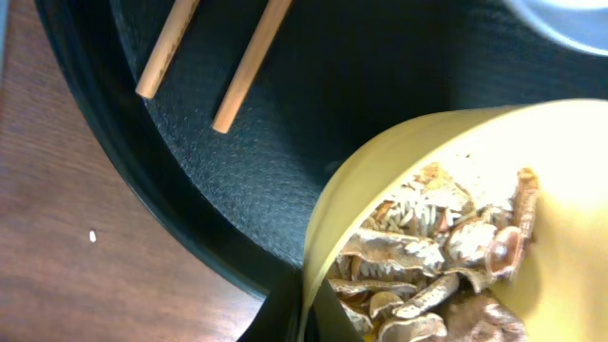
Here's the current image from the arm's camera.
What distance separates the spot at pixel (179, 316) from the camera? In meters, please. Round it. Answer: 0.19 m
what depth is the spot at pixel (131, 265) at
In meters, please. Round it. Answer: 0.17 m
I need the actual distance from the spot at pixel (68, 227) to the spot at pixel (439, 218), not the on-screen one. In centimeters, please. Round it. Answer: 18 cm
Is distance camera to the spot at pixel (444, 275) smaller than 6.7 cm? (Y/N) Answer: N
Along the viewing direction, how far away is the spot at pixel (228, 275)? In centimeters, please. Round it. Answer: 15 cm
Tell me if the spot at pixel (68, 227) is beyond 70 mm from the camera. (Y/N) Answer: Y
